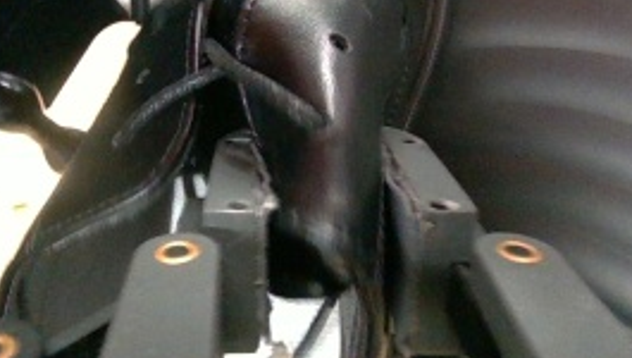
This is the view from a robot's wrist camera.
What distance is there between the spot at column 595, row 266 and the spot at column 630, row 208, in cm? It's about 2.0 cm.
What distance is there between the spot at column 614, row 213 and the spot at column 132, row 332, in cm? It's about 15.2 cm.
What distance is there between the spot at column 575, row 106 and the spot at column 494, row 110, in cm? It's about 2.4 cm.
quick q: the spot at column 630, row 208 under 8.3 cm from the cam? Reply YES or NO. NO
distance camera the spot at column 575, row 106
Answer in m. Somewhere near 0.170 m.
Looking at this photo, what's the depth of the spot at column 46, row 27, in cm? Approximately 114.9 cm.
